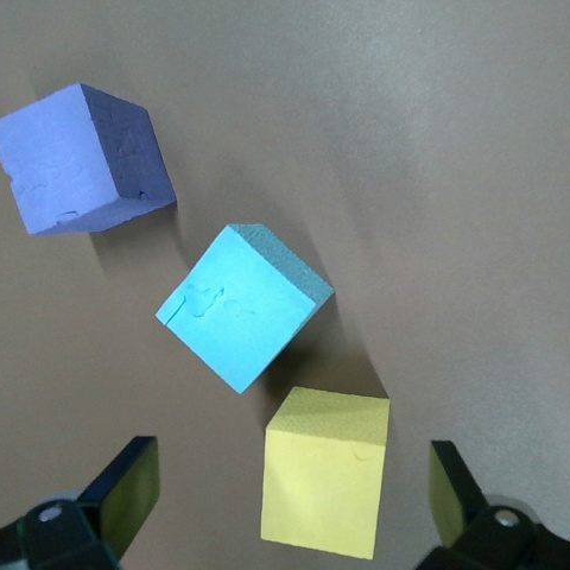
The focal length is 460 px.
Tell the distance of the fingers tips to the yellow block at pixel (325,436). (in centimeters) 6.5 cm
How much distance separates the camera from the purple block at pixel (77,151) in centimeters? 22.7 cm
How far left or right of the fingertips is the light blue block at pixel (249,296) in centimeters? Left by 2.5 cm
Find the depth of the light blue block at pixel (249,296). (in centimeters) 22.2 cm
Determine the left-right offset of the purple block at pixel (77,151) from the fingertips. (in centimeters) Left by 11.2 cm
In the tool frame, what's the up/down move from the current aim to the purple block at pixel (77,151) in centimeters? Up by 12.5 cm
